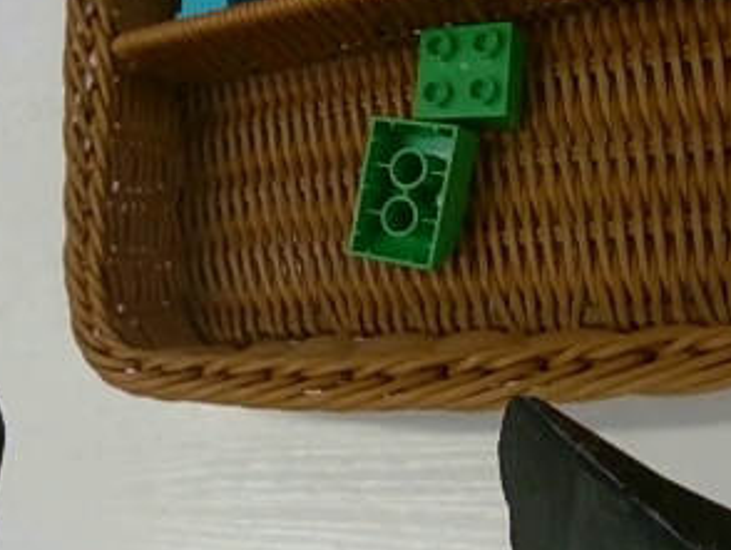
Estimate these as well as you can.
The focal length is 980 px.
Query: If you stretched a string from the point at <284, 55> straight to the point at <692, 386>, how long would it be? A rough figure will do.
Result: 19 cm
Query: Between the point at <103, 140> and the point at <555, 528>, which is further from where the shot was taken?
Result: the point at <103, 140>
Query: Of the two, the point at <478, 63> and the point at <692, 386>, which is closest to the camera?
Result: the point at <692, 386>
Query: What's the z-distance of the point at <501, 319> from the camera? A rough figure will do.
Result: 33 cm
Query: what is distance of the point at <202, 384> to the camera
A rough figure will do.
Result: 31 cm
